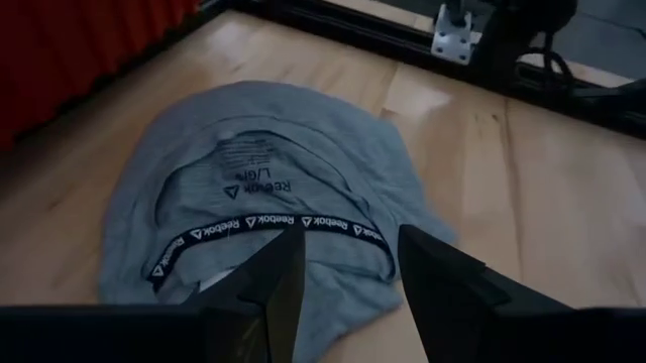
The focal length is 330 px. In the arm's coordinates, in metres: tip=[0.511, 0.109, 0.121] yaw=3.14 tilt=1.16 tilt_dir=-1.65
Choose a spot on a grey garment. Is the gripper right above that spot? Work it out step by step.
Grey garment: at (260, 147)
Where the gripper would land: (314, 350)
Offset right in the image ≈ -0.045 m
Offset up in the image ≈ 0.105 m
Image right, in the arm's axes = (cos(yaw), sin(yaw)) = (cos(3.14), sin(3.14)) = (-1.000, 0.002)
Image up, in the arm's axes = (-sin(yaw), cos(yaw)) = (-0.002, -1.000)
Move = offset right × image right + offset up × image up = -0.045 × (-1.000, 0.002) + 0.105 × (-0.002, -1.000) = (0.045, -0.105) m
New position = tip + move = (0.511, 0.109) + (0.045, -0.105) = (0.556, 0.004) m
Distance to move = √(0.045² + (-0.105)²) = 0.114 m
Lined up (within 0.02 m)? 0.114 ≥ 0.02, so no
